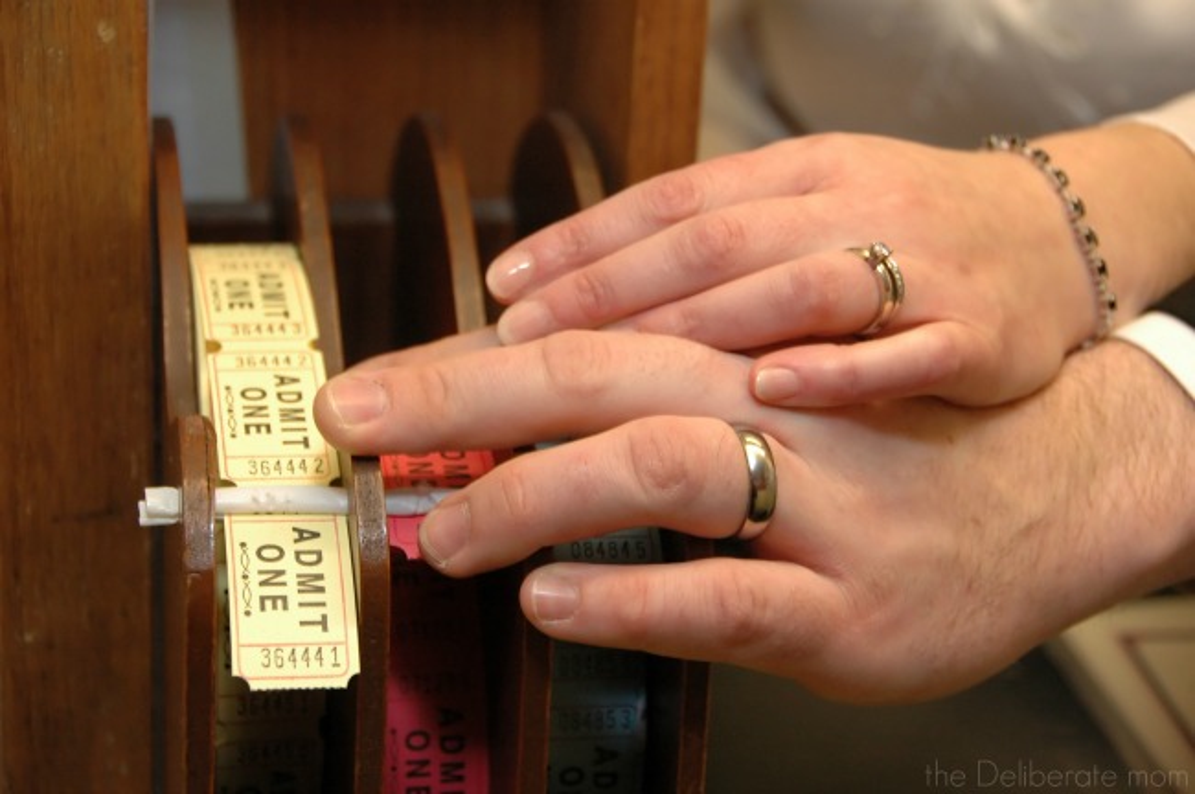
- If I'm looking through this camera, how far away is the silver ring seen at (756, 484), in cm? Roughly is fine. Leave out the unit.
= 52
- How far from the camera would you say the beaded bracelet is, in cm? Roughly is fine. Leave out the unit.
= 61
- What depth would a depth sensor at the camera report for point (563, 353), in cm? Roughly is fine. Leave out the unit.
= 53
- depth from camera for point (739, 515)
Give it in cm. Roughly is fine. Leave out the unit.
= 52
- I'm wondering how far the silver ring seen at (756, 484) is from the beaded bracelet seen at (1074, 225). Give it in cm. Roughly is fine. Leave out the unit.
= 14
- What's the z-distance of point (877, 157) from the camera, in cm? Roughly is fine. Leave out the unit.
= 58
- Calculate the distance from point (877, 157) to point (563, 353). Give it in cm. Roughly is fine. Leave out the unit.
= 10
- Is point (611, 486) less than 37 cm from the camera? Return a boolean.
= false
